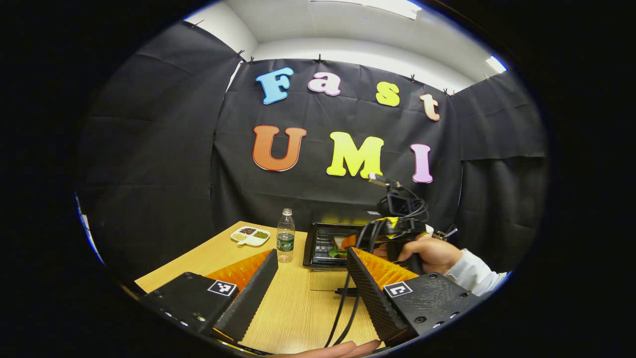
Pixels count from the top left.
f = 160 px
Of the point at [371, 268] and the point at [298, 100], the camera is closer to the point at [371, 268].
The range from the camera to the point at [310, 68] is 33.4 inches.
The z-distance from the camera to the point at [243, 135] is 32.9 inches.
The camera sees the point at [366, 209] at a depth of 34.8 inches.
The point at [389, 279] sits 3.2 inches from the camera.
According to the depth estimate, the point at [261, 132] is 33.4 inches from the camera.
